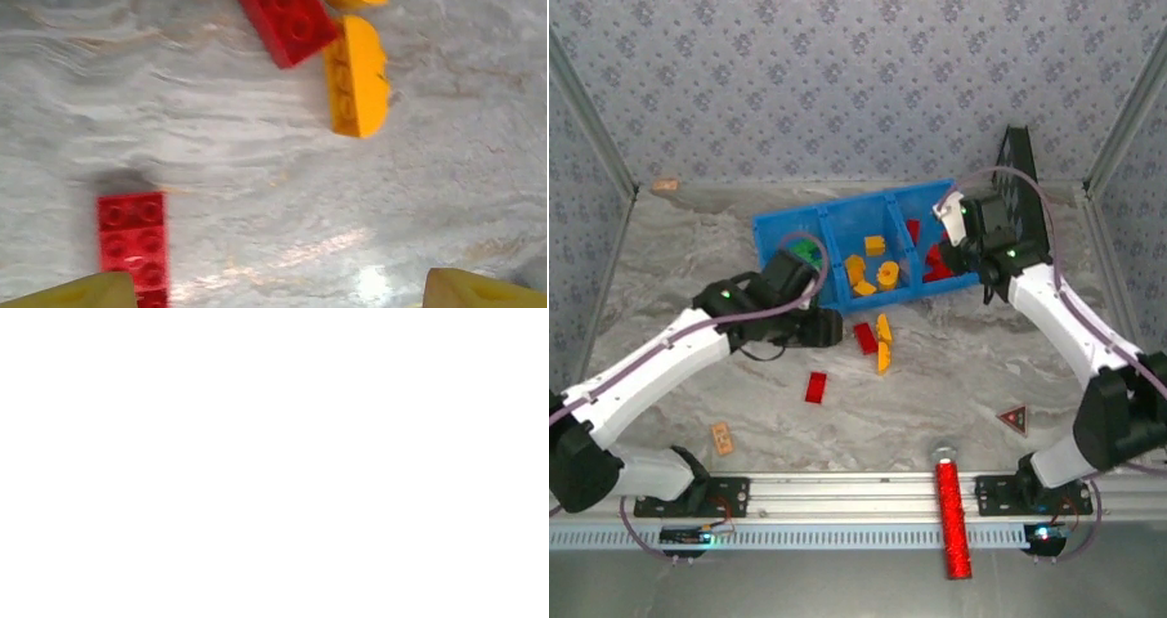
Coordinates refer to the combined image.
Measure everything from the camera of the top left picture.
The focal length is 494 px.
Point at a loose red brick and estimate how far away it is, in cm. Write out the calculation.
Pixel: (133, 253)
Endpoints: (100, 260), (168, 257)
Span in the image = √((168 - 100)² + (260 - 257)²) = 68 px
Real span ≈ 3.2 cm
Depth = focal length · real span / span in the image = 494 · 3.2 / 68 = 23.2 cm
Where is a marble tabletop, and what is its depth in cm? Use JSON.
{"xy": [490, 61], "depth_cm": 32.2}
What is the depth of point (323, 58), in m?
0.28
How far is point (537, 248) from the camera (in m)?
0.34
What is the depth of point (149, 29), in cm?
24.8
